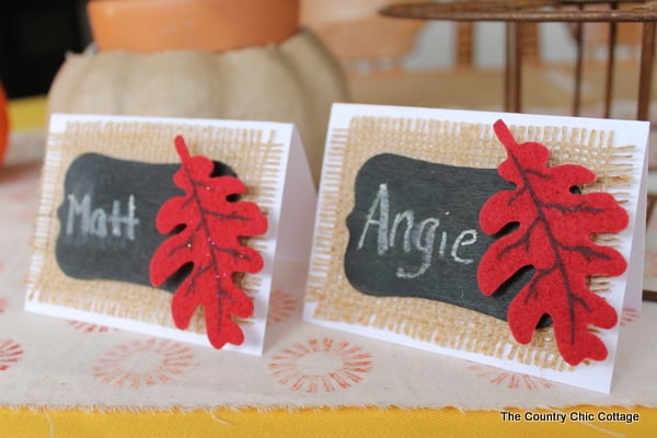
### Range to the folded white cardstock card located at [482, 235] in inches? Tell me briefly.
Maybe 17.1 inches.

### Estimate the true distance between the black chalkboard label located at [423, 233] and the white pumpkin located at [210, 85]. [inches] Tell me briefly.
I'd say 6.5 inches.

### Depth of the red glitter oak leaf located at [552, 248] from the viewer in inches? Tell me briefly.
Close to 16.2 inches.

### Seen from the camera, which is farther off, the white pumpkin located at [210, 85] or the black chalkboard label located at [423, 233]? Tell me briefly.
The white pumpkin, I'd say.

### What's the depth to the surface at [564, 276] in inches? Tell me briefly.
About 16.1 inches from the camera.

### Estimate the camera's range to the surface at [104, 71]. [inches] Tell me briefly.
Looks like 22.3 inches.

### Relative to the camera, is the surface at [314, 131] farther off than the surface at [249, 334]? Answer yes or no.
yes

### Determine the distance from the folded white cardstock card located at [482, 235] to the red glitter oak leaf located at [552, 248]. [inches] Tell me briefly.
About 1.3 inches, straight-line.

